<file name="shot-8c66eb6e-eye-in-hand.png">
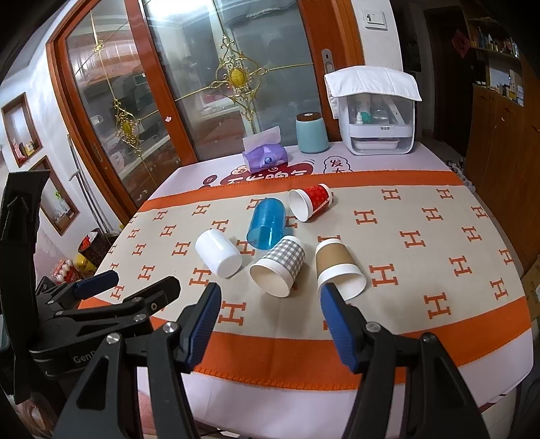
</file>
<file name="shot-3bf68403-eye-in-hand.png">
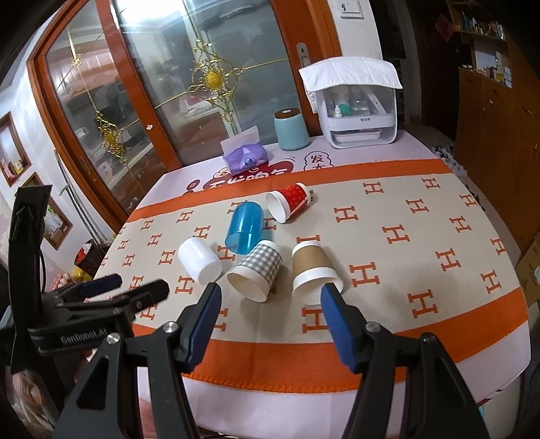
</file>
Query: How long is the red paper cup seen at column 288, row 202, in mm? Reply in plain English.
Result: The longest side of the red paper cup seen at column 288, row 202 is approximately 98 mm.
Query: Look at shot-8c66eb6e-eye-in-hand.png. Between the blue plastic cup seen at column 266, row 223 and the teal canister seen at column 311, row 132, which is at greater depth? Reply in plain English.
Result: Of the blue plastic cup seen at column 266, row 223 and the teal canister seen at column 311, row 132, the more distant from the viewpoint is the teal canister.
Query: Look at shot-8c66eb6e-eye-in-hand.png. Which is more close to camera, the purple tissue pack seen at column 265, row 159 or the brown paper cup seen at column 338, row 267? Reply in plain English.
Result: The nearer to the camera, of the purple tissue pack seen at column 265, row 159 and the brown paper cup seen at column 338, row 267, is the brown paper cup.
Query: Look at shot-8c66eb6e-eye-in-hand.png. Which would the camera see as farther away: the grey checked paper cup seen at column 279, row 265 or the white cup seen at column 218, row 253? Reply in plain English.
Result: Of the pair the grey checked paper cup seen at column 279, row 265 and the white cup seen at column 218, row 253, the one farther out is the white cup.
